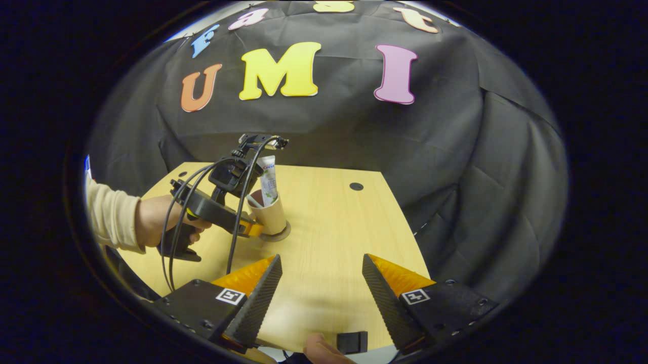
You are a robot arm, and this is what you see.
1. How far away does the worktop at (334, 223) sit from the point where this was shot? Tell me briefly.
Roughly 423 millimeters from the viewpoint.
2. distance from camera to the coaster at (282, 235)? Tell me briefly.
368 millimeters or so.
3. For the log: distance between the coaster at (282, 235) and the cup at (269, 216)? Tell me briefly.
86 millimeters
